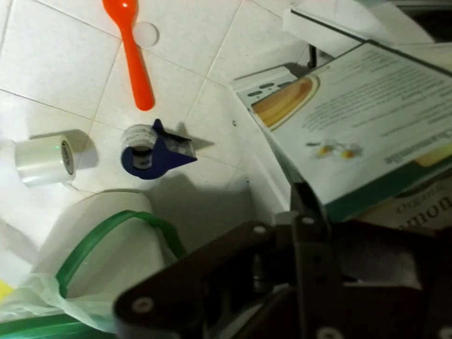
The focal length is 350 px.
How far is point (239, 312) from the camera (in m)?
0.11
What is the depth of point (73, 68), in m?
0.40
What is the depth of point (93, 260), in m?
0.40
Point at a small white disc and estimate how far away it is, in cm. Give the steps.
Location: (148, 34)
Opposite edges: (133, 35), (159, 35)
Size in pixels = 159 - 133 = 26 px
Real size ~ 2.9 cm
Depth = focal length * real size / size in pixels = 350 * 2.9 / 26 = 39.0 cm
